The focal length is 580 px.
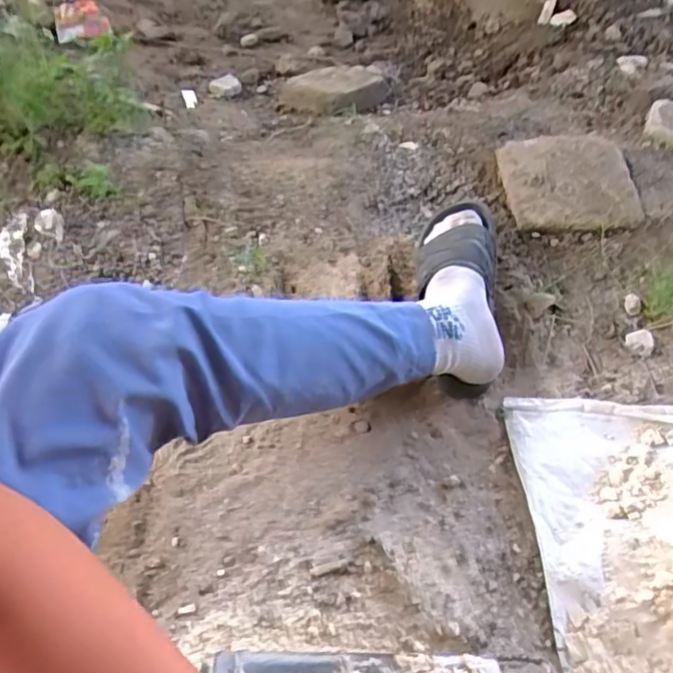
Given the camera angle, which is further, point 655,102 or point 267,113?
point 267,113

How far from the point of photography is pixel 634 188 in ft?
3.140

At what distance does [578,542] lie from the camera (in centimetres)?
65.6

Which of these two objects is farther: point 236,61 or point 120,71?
point 236,61

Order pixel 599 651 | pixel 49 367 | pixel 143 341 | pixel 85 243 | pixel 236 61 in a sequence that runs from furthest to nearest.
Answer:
pixel 236 61, pixel 85 243, pixel 599 651, pixel 143 341, pixel 49 367

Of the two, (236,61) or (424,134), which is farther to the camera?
(236,61)

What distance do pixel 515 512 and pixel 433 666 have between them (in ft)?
0.814

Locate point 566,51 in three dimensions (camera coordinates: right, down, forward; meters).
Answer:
(0.563, -0.700, 1.431)

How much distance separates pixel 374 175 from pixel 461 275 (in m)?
0.366

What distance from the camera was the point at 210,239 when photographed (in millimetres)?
914

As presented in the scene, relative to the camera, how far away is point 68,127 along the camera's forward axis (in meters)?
0.990

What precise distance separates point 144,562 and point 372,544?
257 mm

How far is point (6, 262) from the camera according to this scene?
0.849 meters

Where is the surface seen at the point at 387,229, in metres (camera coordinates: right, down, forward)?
(0.082, -0.175, 0.949)

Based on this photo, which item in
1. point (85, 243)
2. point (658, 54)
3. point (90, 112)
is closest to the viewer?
point (85, 243)

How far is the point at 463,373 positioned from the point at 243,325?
31.5 cm

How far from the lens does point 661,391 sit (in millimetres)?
789

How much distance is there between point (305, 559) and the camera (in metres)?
0.655

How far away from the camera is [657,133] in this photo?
3.490 feet

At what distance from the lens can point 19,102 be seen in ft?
2.929

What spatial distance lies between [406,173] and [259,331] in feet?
2.016

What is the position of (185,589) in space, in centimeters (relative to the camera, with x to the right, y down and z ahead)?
(-16.6, 27.8, 63.5)

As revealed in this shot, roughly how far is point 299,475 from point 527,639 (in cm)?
30.0
